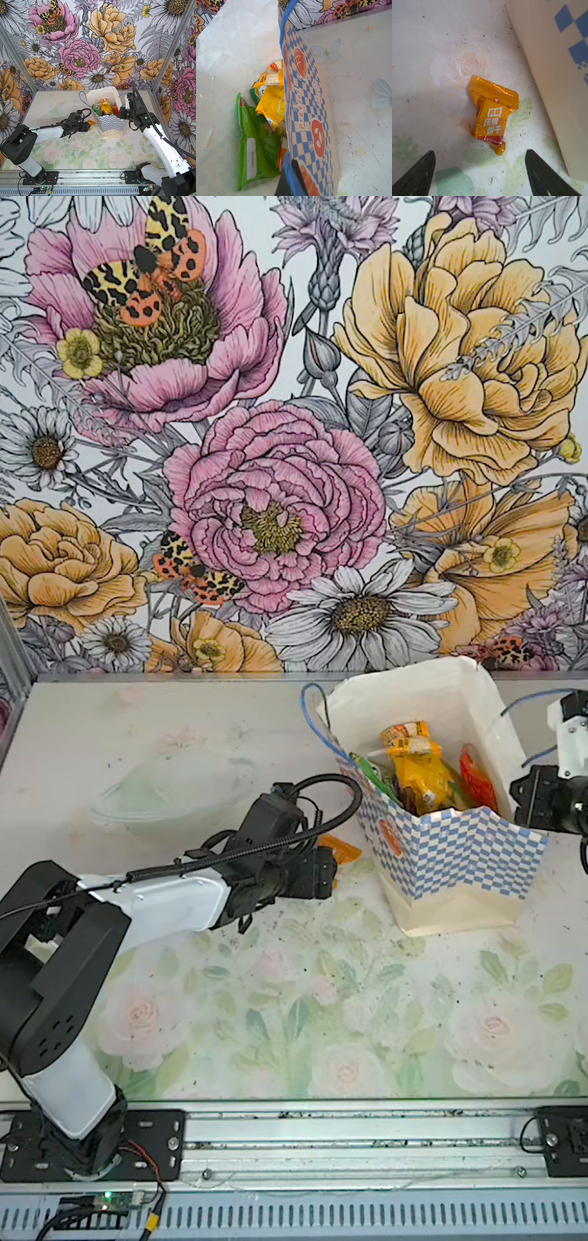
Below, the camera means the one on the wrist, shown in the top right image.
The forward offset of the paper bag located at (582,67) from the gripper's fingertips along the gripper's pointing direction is 1.3 centimetres.
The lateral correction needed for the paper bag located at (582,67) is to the right.
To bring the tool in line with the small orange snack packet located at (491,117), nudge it right.
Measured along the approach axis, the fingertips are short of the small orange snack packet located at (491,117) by 3.4 centimetres.
